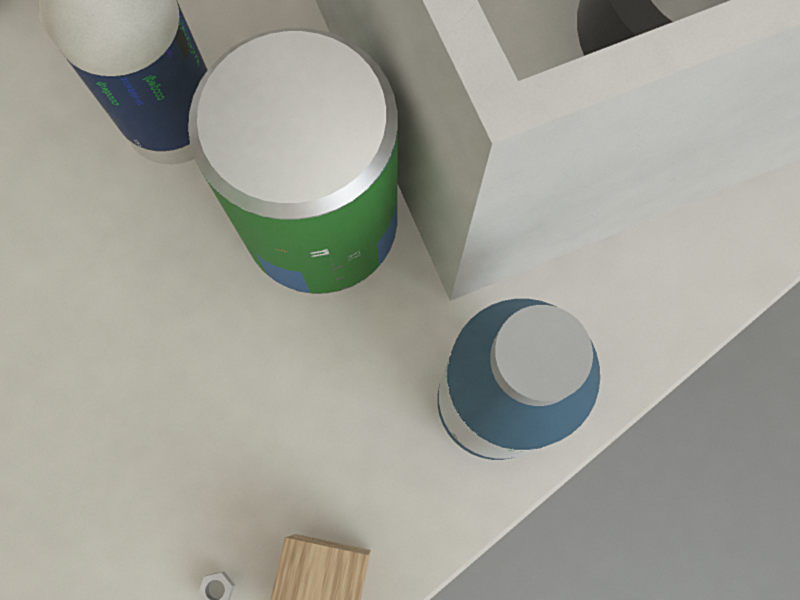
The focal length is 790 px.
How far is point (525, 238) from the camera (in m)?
0.32
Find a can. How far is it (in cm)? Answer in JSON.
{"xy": [301, 155], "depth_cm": 27.1}
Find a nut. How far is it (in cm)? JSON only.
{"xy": [220, 577], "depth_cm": 33.5}
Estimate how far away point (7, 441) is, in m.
0.35
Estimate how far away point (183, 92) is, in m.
0.34
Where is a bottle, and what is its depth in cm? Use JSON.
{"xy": [518, 379], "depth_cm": 23.9}
